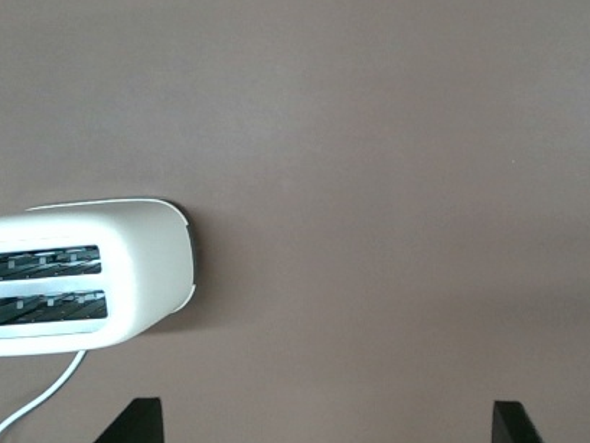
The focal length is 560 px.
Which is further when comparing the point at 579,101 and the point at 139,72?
the point at 139,72

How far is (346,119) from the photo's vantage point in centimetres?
63.2

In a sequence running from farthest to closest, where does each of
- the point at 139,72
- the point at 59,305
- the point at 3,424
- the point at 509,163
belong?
the point at 3,424
the point at 139,72
the point at 509,163
the point at 59,305

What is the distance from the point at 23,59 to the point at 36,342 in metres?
0.338

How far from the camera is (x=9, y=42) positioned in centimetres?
68.4

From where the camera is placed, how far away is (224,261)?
0.671m

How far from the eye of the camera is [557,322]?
24.25 inches

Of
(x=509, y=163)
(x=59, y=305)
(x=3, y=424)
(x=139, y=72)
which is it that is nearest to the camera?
(x=59, y=305)

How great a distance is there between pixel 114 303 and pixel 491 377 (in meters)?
0.421

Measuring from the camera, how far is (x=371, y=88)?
0.624 metres

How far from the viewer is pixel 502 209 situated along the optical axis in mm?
614

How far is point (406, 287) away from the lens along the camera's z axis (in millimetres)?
640

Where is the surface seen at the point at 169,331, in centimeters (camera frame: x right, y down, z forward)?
(-14.8, 13.1, 69.0)

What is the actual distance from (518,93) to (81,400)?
636 mm

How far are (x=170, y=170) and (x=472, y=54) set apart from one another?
1.209ft

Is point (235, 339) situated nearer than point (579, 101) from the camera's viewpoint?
No

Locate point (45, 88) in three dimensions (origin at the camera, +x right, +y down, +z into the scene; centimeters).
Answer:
(-28.6, -15.4, 68.3)

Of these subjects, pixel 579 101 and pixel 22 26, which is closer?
pixel 579 101

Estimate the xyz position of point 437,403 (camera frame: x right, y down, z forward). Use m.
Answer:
(0.170, 0.216, 0.648)

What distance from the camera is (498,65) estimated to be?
0.599m

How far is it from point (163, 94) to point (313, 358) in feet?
1.158

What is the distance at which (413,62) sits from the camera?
614 mm

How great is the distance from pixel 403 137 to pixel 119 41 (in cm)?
34.3
